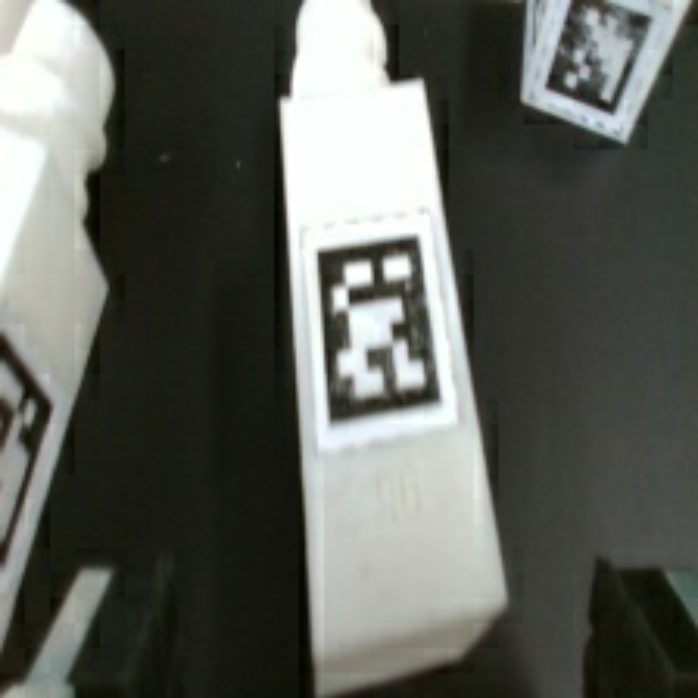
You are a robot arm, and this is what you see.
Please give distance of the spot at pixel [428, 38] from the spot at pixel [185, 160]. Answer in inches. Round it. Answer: 3
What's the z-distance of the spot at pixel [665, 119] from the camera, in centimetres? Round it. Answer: 14
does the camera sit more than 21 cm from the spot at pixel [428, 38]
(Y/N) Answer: N
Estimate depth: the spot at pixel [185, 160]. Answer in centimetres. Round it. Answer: 13
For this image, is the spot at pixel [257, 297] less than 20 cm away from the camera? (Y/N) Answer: Y
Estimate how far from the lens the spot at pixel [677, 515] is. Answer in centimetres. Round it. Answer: 11
